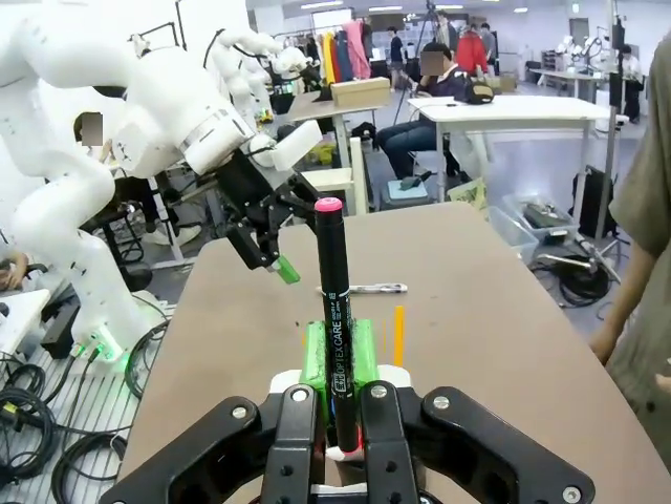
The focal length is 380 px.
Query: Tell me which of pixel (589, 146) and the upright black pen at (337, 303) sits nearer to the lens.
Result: The upright black pen at (337, 303)
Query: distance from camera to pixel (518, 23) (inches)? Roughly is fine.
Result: Approximately 178 in
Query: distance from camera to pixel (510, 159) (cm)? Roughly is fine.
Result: Approximately 346 cm
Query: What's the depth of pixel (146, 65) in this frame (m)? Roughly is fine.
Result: Approximately 0.38 m
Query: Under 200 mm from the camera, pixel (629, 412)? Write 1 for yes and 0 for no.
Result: 0
